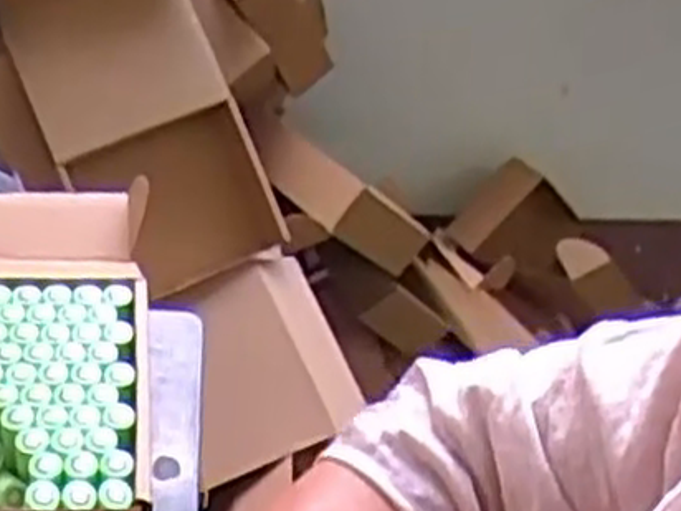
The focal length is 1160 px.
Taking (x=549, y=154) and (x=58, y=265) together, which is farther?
(x=549, y=154)

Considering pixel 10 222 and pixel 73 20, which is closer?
pixel 10 222

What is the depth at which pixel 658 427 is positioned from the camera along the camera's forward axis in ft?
1.079

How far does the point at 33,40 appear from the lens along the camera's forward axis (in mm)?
986

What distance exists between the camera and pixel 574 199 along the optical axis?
5.179 ft

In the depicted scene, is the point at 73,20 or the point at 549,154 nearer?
the point at 73,20

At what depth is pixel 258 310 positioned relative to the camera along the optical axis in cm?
100.9

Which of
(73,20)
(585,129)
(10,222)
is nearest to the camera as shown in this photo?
(10,222)

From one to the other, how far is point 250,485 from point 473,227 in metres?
0.697

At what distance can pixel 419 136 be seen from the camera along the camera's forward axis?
4.606 feet

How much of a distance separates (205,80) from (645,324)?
813 mm

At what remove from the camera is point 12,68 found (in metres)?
1.026

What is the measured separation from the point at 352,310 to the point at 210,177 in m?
0.228

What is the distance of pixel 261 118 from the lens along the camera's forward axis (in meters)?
1.170

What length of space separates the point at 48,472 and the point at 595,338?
0.217 m

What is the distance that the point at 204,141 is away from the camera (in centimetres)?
102.4

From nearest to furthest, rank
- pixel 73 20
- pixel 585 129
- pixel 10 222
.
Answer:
pixel 10 222 → pixel 73 20 → pixel 585 129

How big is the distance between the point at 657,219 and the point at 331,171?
540 millimetres

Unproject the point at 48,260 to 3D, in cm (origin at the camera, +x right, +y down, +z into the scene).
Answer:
(-17.3, 0.3, 67.0)

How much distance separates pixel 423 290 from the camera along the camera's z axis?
3.949 feet

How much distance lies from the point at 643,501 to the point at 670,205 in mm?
1329

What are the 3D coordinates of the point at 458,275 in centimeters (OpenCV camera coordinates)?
(12.3, 2.2, 130.7)

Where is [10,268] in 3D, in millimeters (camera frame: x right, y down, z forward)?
(-196, 8, 669)
